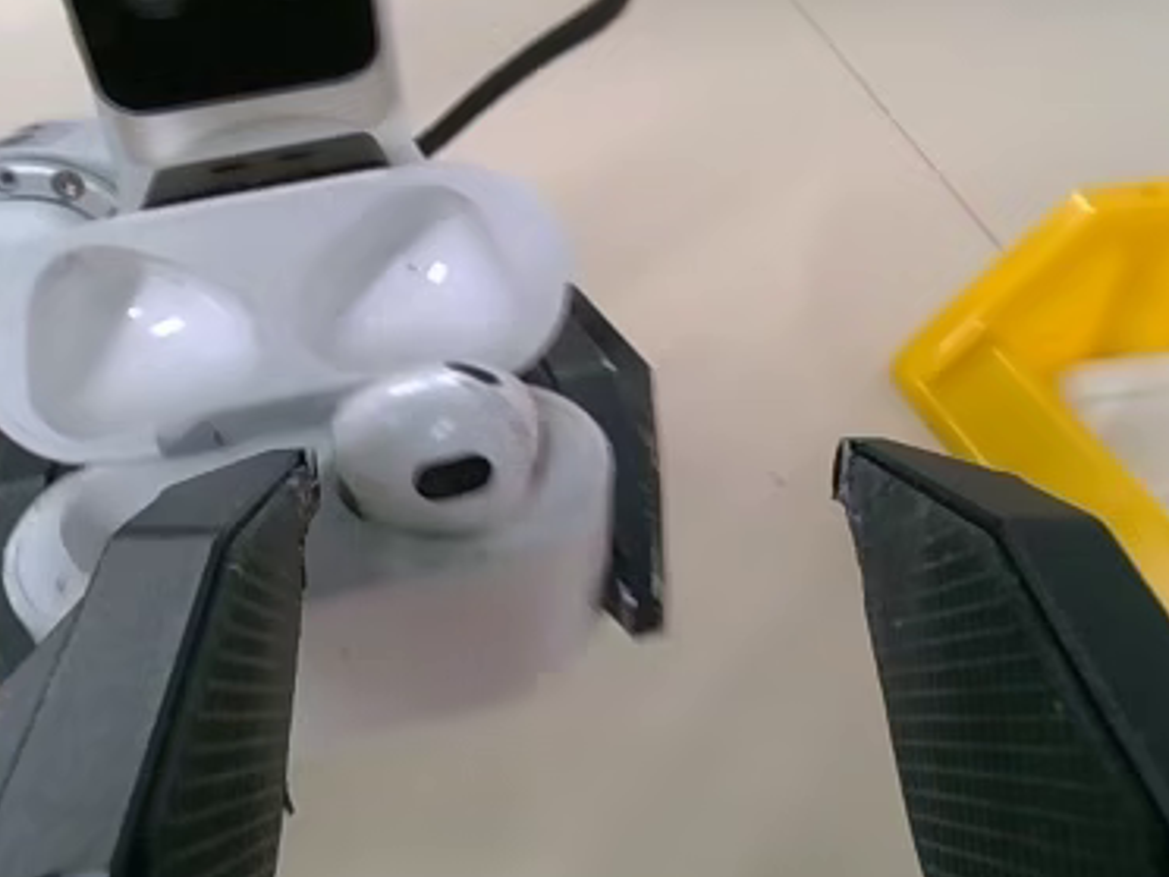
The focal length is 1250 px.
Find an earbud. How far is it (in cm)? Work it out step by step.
Pixel: (435, 444)
Opposite edges: (334, 447), (542, 447)
Apparent span = 542 − 334 = 208 px
Real span ≈ 1.8 cm
Distance = focal length × real span / apparent span = 1250 × 1.8 / 208 = 10.8 cm
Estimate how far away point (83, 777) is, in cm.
6.2
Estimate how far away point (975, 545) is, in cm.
7.8
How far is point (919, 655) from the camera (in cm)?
8.9
